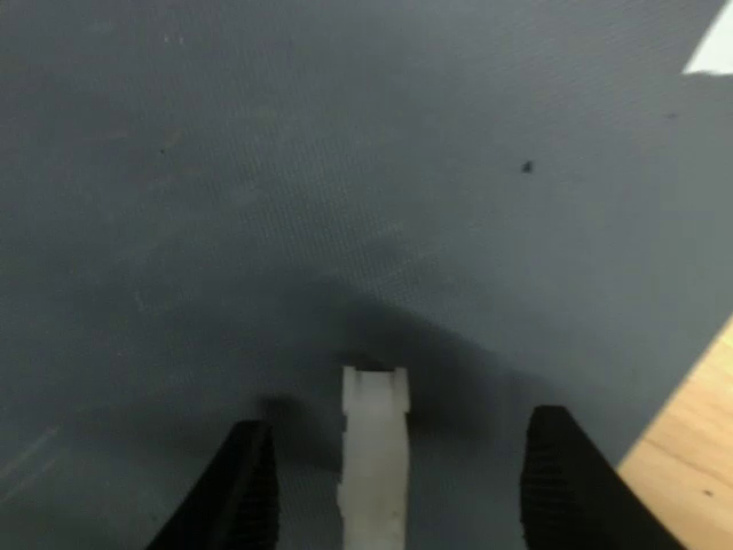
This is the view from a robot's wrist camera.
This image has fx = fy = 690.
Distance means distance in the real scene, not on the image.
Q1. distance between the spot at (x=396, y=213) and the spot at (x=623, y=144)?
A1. About 4.0 cm.

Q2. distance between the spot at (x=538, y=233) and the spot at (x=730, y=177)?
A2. About 3.4 cm.

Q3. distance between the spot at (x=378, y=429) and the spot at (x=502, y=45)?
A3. About 6.8 cm.

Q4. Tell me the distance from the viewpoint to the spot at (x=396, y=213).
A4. About 12.3 cm.

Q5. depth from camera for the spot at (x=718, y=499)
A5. About 14.5 cm.

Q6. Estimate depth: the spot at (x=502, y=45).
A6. About 11.4 cm.

